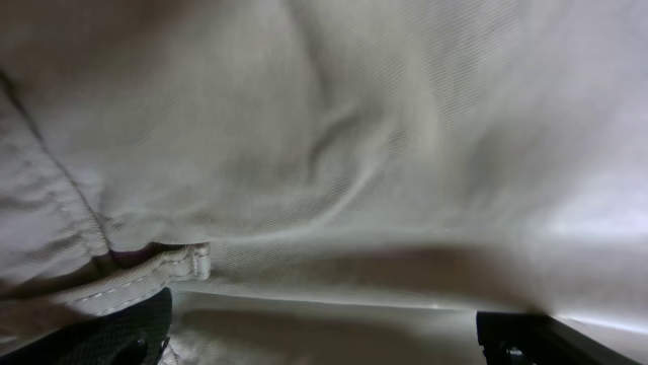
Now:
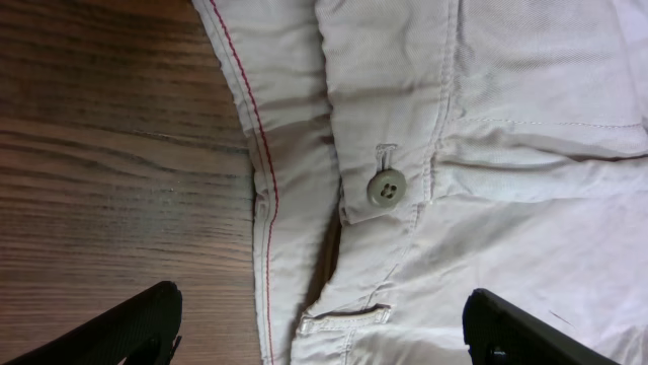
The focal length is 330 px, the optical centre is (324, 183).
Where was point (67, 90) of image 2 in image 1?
out of view
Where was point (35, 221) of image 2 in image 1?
out of view
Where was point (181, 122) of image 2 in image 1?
out of view
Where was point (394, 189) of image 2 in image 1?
moved
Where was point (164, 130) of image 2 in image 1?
out of view
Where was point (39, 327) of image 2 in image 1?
out of view
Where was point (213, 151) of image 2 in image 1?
out of view
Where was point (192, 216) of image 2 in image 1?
out of view
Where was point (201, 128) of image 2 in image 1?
out of view
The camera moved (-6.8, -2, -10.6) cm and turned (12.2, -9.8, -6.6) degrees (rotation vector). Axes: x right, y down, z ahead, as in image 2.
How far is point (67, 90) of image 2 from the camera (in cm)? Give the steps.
Match in image 1: out of view, so can't triangulate
Depth ≈ 10.6 cm
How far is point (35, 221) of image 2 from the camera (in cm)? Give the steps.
Match in image 1: out of view, so can't triangulate
Depth ≈ 12.8 cm
